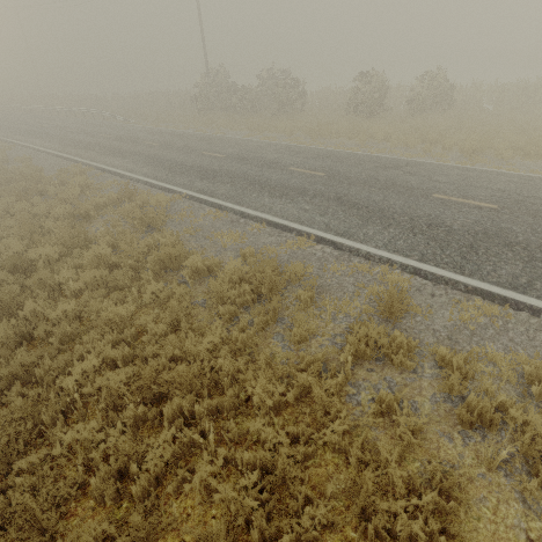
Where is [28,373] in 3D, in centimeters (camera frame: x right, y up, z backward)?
(-392, -167, -639)

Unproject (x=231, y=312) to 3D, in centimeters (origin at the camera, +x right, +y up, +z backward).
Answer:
(-72, -77, -704)

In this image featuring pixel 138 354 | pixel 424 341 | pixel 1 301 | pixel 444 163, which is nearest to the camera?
pixel 424 341

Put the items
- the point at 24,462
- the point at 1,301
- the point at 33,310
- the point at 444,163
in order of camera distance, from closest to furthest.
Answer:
1. the point at 24,462
2. the point at 33,310
3. the point at 1,301
4. the point at 444,163

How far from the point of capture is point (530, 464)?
3998 millimetres

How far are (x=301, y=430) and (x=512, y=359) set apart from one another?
3.34 meters

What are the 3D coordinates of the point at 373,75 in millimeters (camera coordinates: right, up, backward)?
(6222, 11749, -21762)

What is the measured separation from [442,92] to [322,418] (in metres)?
22.4

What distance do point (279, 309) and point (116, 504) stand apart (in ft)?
12.5

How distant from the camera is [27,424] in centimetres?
535

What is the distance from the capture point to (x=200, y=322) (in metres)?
6.94

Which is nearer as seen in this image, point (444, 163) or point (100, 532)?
point (100, 532)

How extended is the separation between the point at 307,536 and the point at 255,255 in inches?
245

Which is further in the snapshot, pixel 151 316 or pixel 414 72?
pixel 414 72

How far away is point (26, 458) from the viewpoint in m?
4.81

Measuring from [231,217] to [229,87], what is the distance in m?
22.7

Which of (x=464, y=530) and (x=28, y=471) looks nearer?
(x=464, y=530)

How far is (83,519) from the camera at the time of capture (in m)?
4.41

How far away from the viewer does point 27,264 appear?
383 inches

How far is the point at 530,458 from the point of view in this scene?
3.96 metres

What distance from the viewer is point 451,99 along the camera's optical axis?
21.5m

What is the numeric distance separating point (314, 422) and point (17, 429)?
3.82 meters
